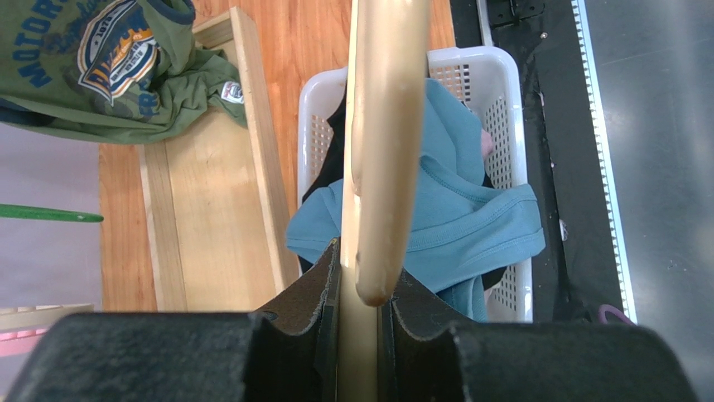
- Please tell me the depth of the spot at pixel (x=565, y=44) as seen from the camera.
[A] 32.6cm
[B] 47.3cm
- [B] 47.3cm
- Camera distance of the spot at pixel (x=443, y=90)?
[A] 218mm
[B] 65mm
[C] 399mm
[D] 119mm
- [C] 399mm
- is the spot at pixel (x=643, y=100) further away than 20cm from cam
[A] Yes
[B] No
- [A] Yes
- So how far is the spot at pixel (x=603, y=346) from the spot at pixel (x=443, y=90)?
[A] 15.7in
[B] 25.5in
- [A] 15.7in
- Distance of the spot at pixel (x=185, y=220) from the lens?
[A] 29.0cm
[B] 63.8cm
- [B] 63.8cm
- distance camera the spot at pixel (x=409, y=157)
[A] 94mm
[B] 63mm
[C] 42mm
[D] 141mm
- [B] 63mm
